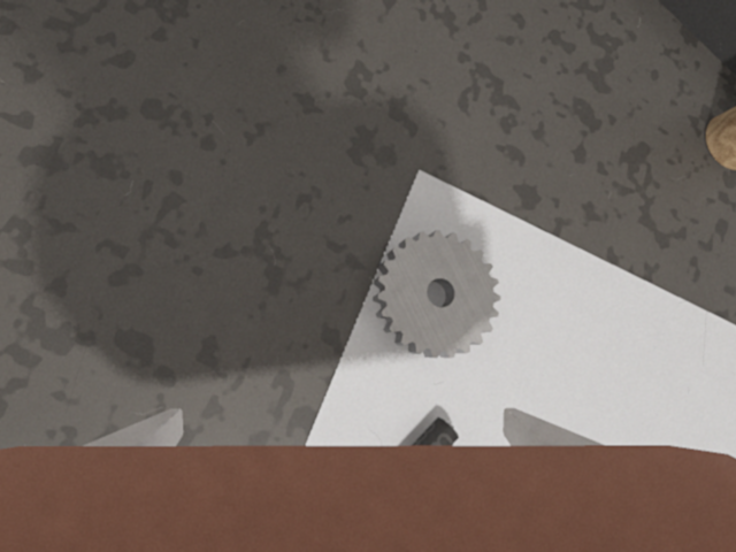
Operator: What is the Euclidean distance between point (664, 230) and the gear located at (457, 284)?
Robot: approx 11.3 cm
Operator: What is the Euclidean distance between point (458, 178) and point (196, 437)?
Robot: approx 14.8 cm
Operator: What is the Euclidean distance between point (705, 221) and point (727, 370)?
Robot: approx 7.0 cm
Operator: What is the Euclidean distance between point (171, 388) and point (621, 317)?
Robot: approx 18.9 cm
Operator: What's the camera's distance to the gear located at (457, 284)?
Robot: Depth: 17.6 cm.
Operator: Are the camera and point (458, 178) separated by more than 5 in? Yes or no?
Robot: Yes
